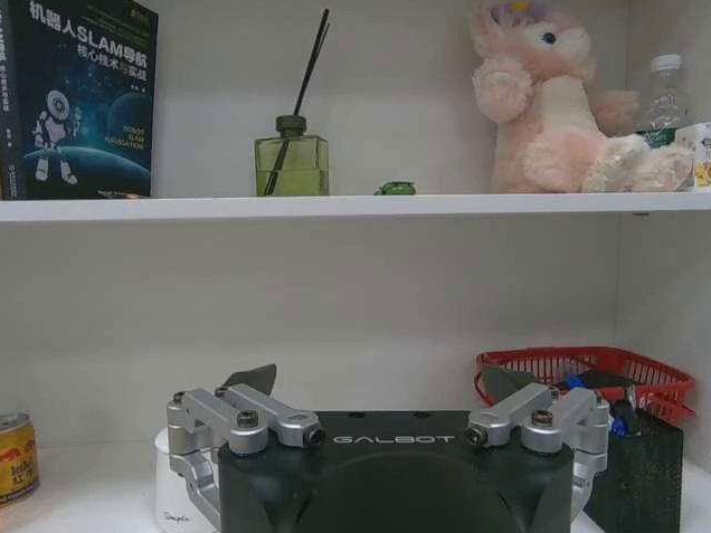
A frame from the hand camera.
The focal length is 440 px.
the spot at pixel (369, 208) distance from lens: 42 cm
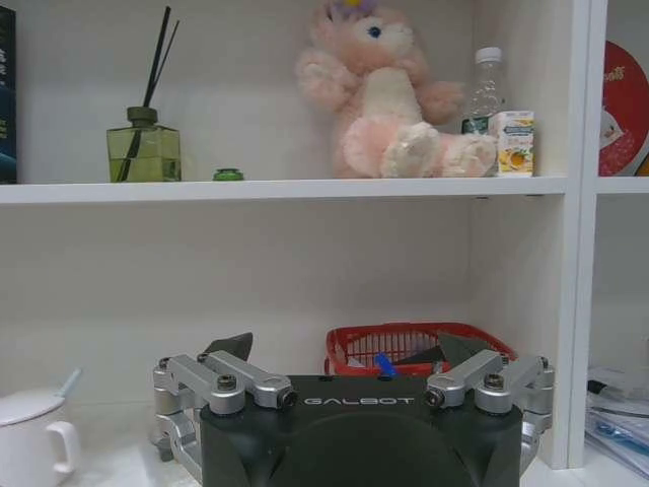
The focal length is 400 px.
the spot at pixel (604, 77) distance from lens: 60 cm
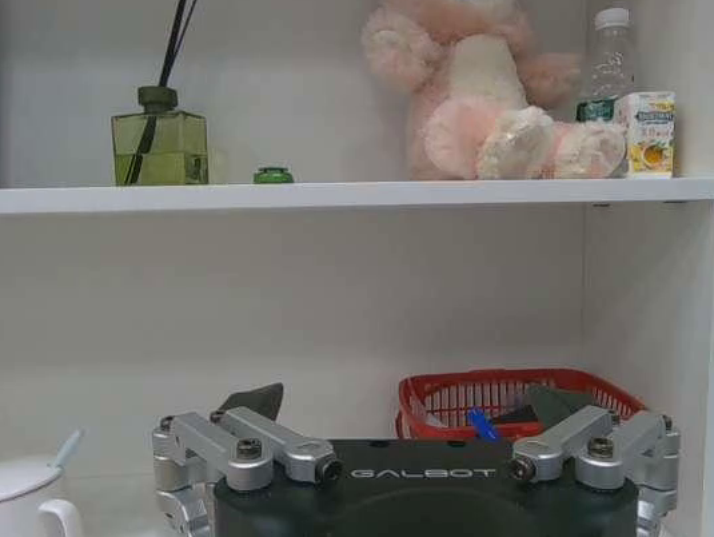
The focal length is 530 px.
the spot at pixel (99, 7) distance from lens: 62 cm
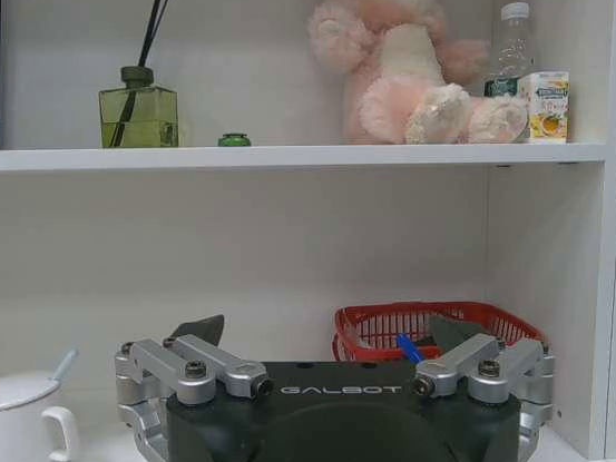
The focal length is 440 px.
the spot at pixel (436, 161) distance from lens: 43 cm
